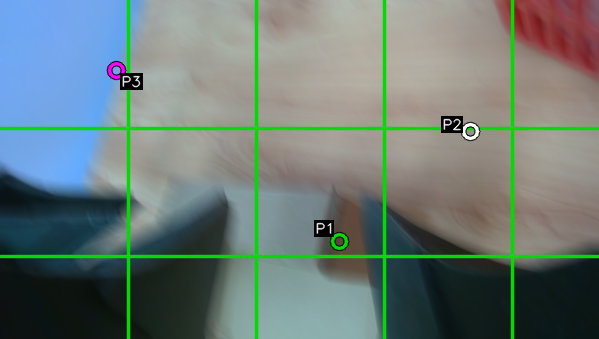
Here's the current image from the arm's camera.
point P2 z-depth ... 23.6 cm.
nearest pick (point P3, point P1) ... Point P1.
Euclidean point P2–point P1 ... 14.0 cm.
